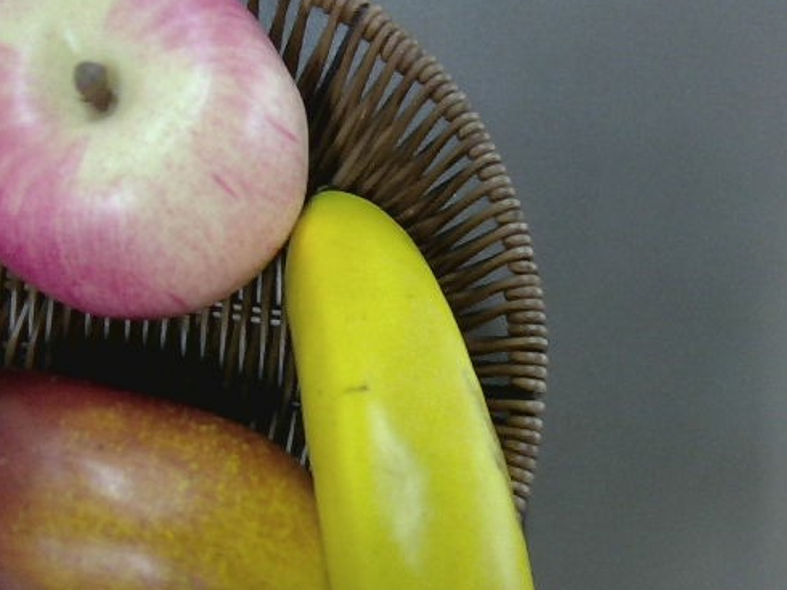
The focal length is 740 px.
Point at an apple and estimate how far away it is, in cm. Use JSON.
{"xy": [124, 119], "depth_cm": 14.7}
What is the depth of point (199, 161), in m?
0.148
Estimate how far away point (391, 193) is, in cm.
20.9
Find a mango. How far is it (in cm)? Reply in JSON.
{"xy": [95, 529], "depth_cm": 15.3}
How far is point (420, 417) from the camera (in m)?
0.136
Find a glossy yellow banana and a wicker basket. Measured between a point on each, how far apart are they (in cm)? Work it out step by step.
Glossy yellow banana: at (428, 557), depth ≈ 13.0 cm
Wicker basket: at (399, 139), depth ≈ 20.4 cm
Gap in the image plane ≈ 9.5 cm
Depth gap = 20.4 - 13.0 = 7.4 cm
Distance = √(gap in the image plane² + depth gap²) = √(9.5² + 7.4²) = 12.0 cm
